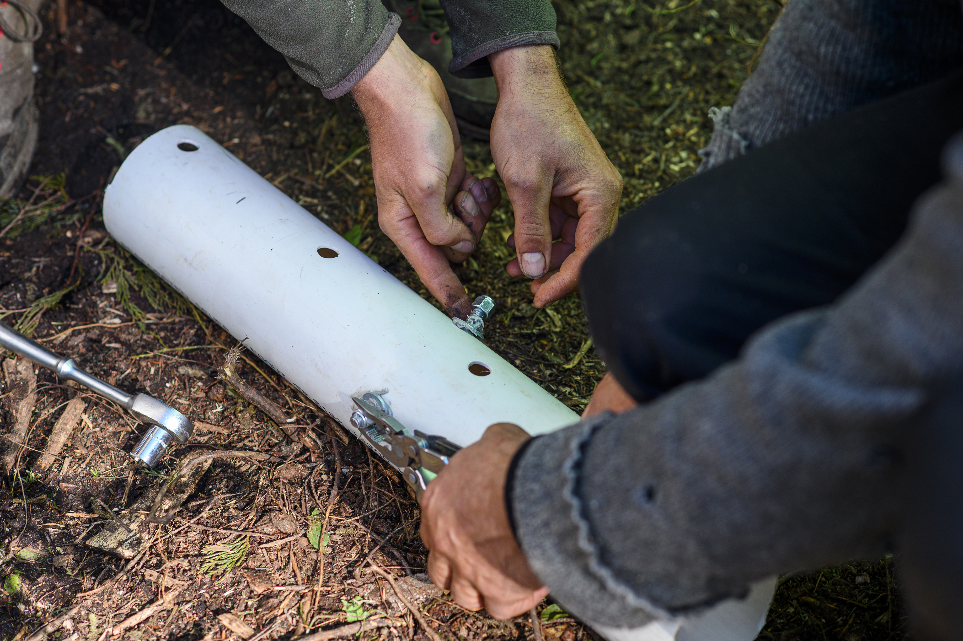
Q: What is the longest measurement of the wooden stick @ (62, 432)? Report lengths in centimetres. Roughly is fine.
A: The true length of the wooden stick @ (62, 432), not its pixel size, is 6 centimeters.
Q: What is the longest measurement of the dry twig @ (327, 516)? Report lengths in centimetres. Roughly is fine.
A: The true length of the dry twig @ (327, 516), not its pixel size, is 11 centimeters.
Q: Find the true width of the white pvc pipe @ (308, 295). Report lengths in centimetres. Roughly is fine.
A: In reality, the white pvc pipe @ (308, 295) is 10 centimeters wide.
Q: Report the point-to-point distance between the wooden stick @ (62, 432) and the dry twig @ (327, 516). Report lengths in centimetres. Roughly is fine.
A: The distance separating the wooden stick @ (62, 432) and the dry twig @ (327, 516) is roughly 21 centimeters.
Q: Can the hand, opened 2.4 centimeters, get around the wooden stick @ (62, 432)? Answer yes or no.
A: yes
